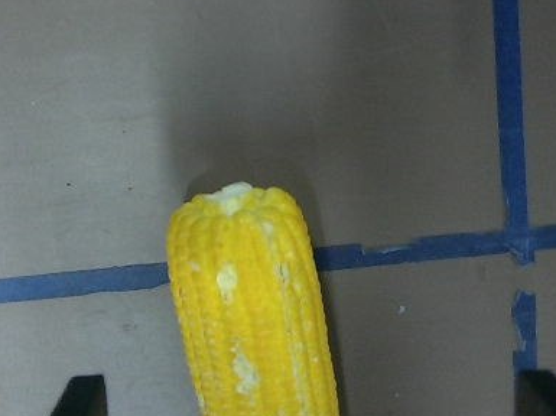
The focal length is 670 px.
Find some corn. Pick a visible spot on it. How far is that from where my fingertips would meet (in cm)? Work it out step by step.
Where the fingertips would meet: pixel (305, 388), depth ≈ 16.0 cm
Corn: pixel (244, 286), depth ≈ 21.3 cm
Forward = object depth − fingertip depth = 21.3 − 16.0 = 5.3 cm
Right of the fingertips ≈ -1.5 cm
Down from the fingertips ≈ -1.4 cm
Total distance = √(forward² + right² + down²) = √(5.3² + (-1.5)² + (-1.4)²) = 5.7 cm
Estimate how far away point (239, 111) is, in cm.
25.5
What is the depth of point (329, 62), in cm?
25.3
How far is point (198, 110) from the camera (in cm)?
25.4
